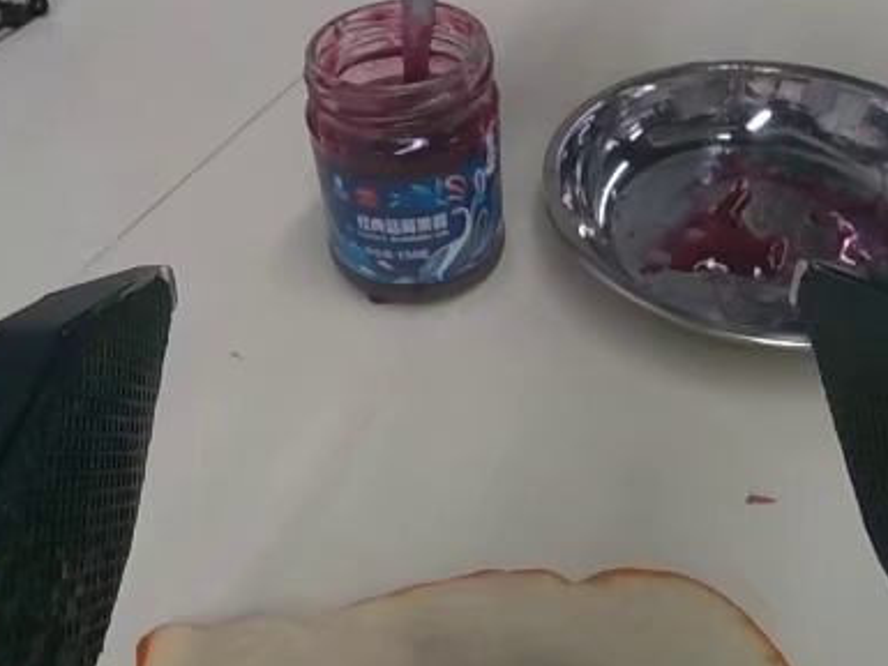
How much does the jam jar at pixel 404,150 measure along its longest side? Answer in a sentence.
From one end to the other, the jam jar at pixel 404,150 is roughly 8.8 centimeters.
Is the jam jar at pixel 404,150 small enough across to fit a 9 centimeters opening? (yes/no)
Yes
